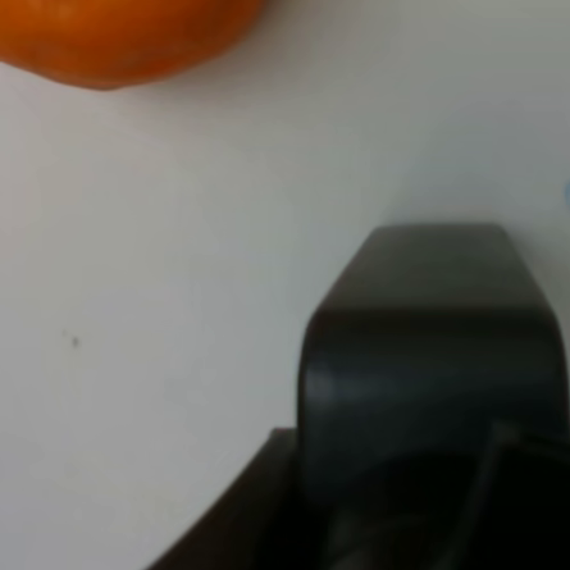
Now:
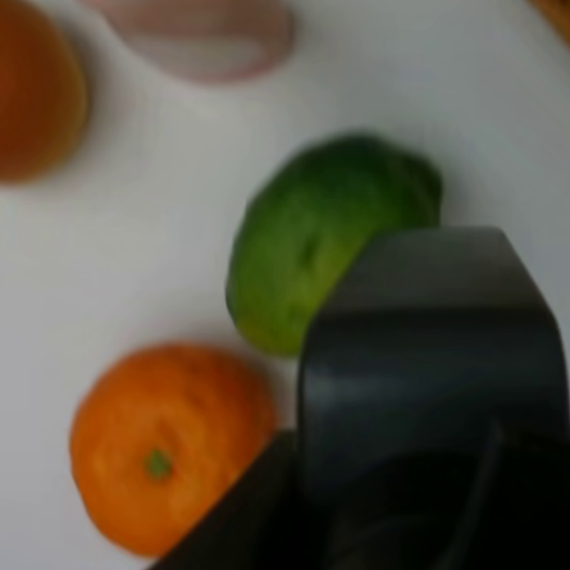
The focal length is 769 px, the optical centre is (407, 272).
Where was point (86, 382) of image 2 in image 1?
out of view
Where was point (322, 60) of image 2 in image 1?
out of view
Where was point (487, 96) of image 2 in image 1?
out of view
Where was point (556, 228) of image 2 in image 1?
out of view
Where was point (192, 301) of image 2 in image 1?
out of view
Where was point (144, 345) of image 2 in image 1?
out of view
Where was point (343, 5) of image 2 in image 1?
out of view
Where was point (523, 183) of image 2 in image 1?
out of view
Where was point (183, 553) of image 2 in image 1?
on the gripper
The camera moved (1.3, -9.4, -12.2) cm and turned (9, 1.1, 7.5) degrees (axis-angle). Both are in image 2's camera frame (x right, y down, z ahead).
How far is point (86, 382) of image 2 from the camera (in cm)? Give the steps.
Same point in image 1: out of view, so can't triangulate
Estimated depth ≈ 29.6 cm
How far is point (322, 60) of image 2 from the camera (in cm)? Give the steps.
Same point in image 1: out of view, so can't triangulate
Estimated depth ≈ 29.0 cm
